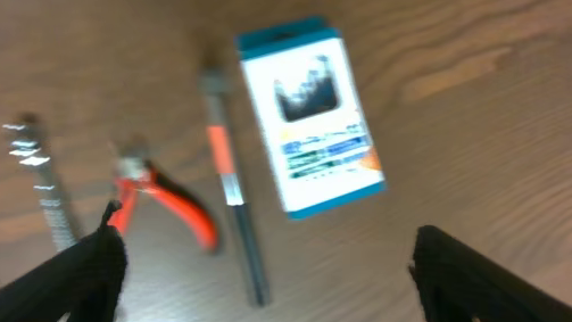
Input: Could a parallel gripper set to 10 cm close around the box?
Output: Yes.
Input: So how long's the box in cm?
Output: 14.9
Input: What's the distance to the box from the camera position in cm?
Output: 27.8
